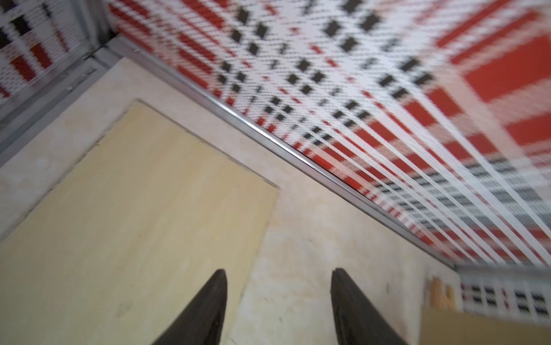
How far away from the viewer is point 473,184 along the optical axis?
1.354 ft

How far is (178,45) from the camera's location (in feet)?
1.15

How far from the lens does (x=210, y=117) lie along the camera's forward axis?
394 mm

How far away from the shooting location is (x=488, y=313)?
24.31 inches

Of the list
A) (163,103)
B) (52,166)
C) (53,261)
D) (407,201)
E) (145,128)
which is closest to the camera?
(53,261)

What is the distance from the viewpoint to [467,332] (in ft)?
1.14

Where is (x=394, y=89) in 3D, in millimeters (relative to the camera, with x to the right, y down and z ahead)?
(179, -117, 298)

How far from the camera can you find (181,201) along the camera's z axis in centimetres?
32.5

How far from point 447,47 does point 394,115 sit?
11.5cm

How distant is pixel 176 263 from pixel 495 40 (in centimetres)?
48.5

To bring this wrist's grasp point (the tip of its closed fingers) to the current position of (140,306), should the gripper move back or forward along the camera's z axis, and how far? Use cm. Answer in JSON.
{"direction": "forward", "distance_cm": 16.8}

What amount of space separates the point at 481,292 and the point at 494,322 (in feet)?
1.63

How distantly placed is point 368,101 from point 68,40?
20.53 inches

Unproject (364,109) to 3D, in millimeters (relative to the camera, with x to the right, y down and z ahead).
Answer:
(155, -103, 347)

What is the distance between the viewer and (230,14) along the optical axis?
280 millimetres

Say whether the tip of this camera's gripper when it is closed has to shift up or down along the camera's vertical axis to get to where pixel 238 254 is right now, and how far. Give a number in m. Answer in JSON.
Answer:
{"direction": "down", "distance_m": 0.089}

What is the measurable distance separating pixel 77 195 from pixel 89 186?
0.01 metres

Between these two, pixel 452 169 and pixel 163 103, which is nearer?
pixel 163 103

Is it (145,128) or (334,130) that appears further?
(334,130)

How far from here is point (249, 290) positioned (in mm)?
336

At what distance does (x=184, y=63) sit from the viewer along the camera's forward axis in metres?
0.38

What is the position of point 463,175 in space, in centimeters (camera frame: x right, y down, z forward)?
(38.4, 0.9, 40.2)

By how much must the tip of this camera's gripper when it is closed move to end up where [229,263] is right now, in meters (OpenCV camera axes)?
(-0.085, 0.099, 0.238)

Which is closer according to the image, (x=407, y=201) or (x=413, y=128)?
(x=413, y=128)

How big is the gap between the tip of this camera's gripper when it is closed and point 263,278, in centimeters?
29.2

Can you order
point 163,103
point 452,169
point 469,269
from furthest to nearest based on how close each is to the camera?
point 469,269, point 452,169, point 163,103

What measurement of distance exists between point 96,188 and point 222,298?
0.30m
